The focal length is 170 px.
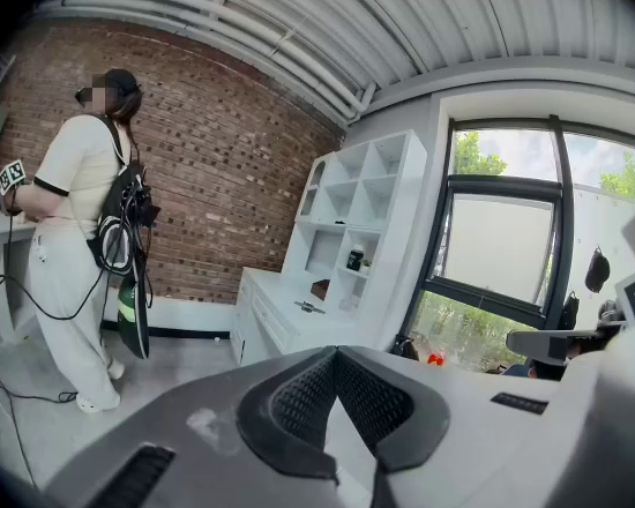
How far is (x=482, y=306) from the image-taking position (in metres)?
0.788

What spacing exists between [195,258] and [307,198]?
106.3 cm

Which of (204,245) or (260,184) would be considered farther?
(260,184)

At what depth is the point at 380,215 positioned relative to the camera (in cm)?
114.6

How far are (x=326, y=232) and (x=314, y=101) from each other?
4.493 feet

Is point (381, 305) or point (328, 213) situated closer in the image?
point (381, 305)

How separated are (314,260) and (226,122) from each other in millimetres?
1450

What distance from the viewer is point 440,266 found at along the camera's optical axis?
1.156 metres

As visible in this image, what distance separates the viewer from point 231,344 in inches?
54.88

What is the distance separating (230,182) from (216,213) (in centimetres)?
26.7

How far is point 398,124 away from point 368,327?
170.9 cm

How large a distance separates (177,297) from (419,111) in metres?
2.582

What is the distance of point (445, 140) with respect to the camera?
1073mm

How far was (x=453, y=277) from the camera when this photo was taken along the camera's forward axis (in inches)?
43.23

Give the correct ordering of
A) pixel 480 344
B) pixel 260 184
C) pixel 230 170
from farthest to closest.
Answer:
1. pixel 260 184
2. pixel 230 170
3. pixel 480 344

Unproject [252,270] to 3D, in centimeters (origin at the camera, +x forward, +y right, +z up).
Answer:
(136.7, -52.5, -13.2)

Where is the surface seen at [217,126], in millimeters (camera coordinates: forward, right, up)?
(1139, -810, 1017)

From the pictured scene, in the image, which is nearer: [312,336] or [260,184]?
[312,336]

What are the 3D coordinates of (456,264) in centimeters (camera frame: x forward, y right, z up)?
(109.8, 105.9, -7.6)

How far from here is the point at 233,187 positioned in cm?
134.1

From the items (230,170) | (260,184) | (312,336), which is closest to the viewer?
(312,336)

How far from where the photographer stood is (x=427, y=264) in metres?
1.116

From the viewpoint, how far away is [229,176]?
1.298 m
